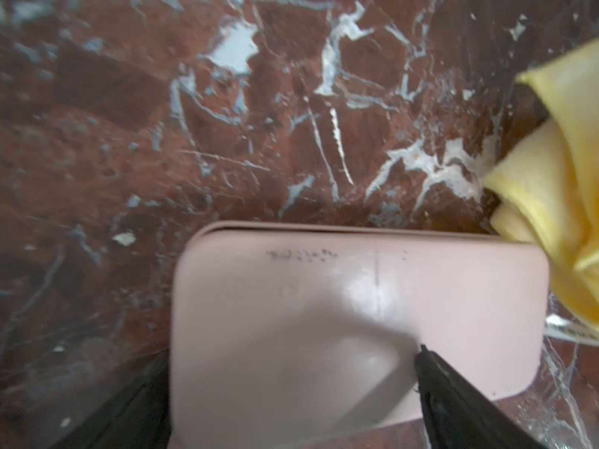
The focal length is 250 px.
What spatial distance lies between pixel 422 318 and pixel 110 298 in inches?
4.53

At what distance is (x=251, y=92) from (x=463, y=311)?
0.118 metres

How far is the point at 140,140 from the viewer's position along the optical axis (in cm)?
9.0

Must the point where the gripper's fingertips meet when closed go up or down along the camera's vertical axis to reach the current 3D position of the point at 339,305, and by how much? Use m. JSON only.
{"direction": "up", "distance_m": 0.025}

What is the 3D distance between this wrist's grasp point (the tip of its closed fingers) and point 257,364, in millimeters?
24

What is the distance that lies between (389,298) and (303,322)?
3.3cm

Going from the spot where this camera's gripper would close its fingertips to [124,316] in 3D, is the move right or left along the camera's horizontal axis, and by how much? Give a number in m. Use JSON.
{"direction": "left", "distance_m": 0.064}

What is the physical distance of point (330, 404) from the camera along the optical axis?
0.279ft

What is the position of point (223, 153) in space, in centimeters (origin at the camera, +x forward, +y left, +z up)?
(9.8, 3.0, 2.6)

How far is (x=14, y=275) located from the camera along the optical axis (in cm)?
8.2

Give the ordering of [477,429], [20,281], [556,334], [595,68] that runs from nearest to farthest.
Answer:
1. [477,429]
2. [20,281]
3. [595,68]
4. [556,334]

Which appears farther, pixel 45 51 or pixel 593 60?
pixel 593 60

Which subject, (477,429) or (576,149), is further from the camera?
(576,149)

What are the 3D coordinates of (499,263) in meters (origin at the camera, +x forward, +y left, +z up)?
(0.107, -0.085, -0.016)

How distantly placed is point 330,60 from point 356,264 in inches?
3.27

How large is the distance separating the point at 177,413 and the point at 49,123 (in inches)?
3.72

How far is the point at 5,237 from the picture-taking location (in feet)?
0.263

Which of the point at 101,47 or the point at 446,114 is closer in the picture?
the point at 101,47

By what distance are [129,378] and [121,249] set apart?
0.046 meters

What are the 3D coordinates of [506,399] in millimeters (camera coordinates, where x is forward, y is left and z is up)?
(162, -132, -105)

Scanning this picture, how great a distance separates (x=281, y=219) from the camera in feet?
0.354

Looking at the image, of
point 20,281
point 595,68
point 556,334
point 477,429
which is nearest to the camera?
point 477,429

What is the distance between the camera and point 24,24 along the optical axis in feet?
0.255

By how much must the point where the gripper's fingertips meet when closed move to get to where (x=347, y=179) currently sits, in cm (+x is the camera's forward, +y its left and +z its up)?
(2.0, -2.2, 6.9)

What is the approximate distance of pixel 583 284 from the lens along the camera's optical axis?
0.379 feet

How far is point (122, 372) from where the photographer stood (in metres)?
0.093

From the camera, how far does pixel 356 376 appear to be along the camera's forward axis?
0.087 metres
